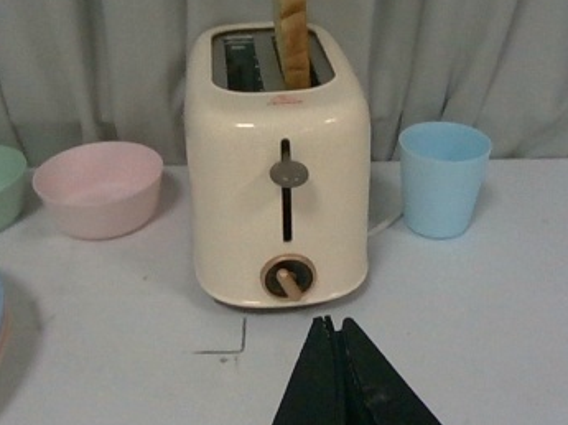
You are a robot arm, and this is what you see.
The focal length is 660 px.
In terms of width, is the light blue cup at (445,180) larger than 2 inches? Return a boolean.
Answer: True
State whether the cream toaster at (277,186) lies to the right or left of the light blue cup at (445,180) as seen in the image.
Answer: Left.
